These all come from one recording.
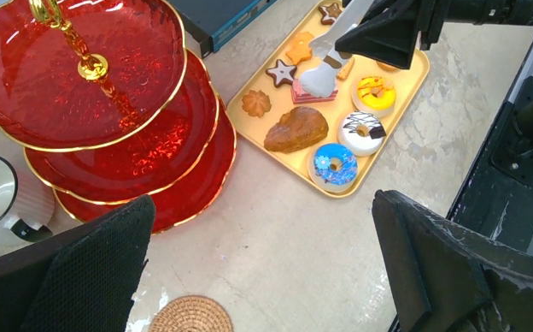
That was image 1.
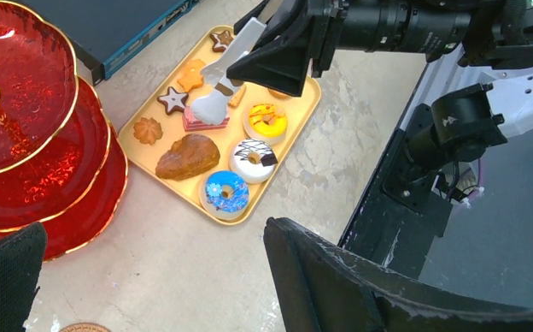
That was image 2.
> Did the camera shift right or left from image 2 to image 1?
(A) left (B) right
A
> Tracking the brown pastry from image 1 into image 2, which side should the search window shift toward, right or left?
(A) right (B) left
B
